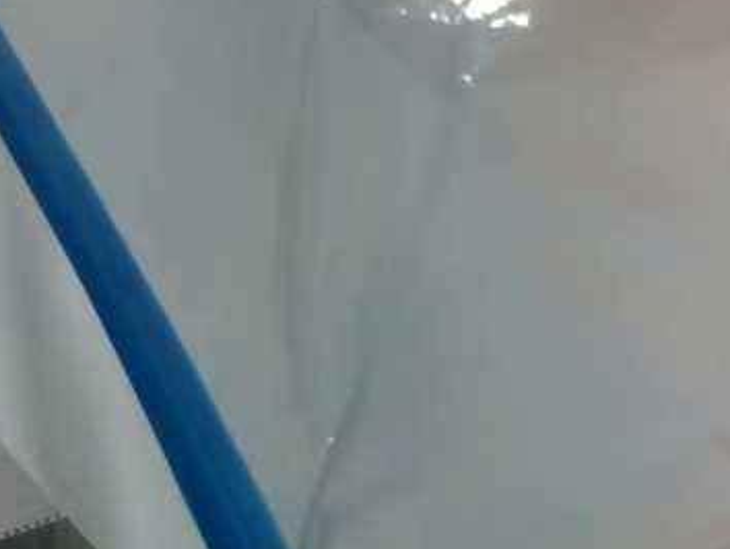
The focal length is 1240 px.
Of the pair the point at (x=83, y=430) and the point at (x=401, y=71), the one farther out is the point at (x=83, y=430).
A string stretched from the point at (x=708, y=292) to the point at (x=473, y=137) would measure 6 centimeters.
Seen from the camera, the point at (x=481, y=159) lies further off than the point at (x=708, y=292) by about 4 centimeters.
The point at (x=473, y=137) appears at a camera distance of 26 centimeters.
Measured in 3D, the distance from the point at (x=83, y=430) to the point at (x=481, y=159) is 31 centimeters.
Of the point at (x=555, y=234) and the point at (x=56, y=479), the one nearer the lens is the point at (x=555, y=234).
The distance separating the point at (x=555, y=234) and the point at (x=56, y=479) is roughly 39 centimeters.
